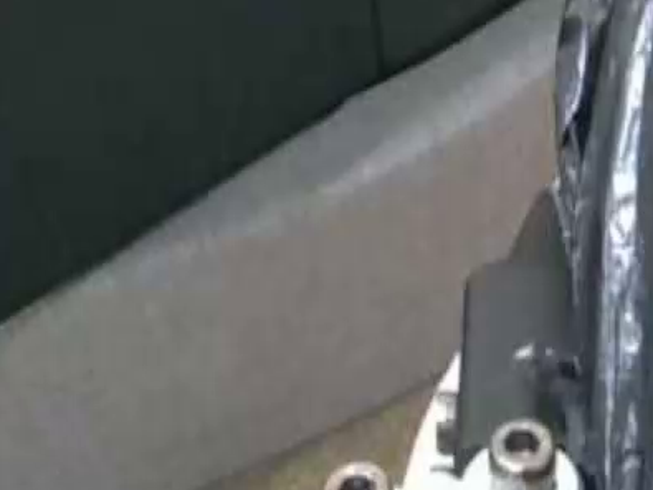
(1) distance from camera to the spot at pixel column 386, row 366?
Solution: Approximately 49.6 cm.
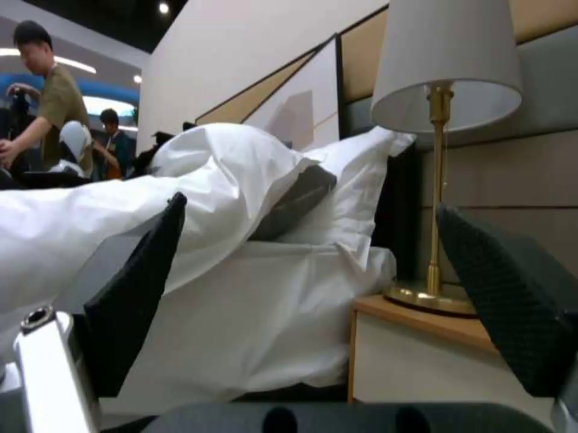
(2) distance from camera to the spot at pixel column 473, row 385?
Solution: Approximately 43.8 cm.
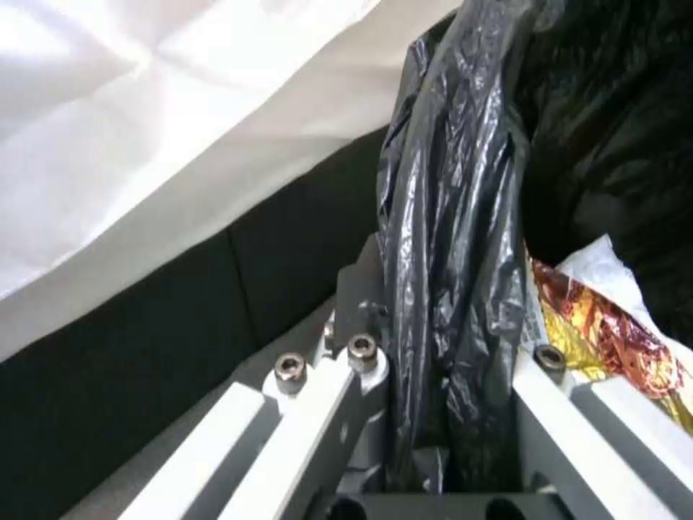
(3) distance from camera to the spot at pixel column 87, row 307?
Solution: Approximately 18.6 cm.
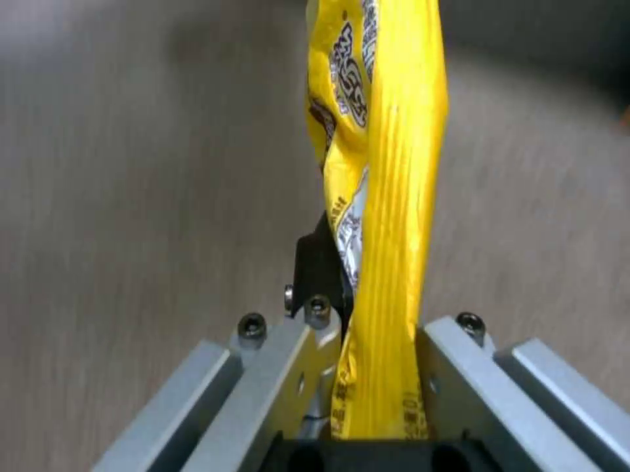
(4) distance from camera to the spot at pixel column 173, row 315?
Solution: Approximately 18.2 cm.
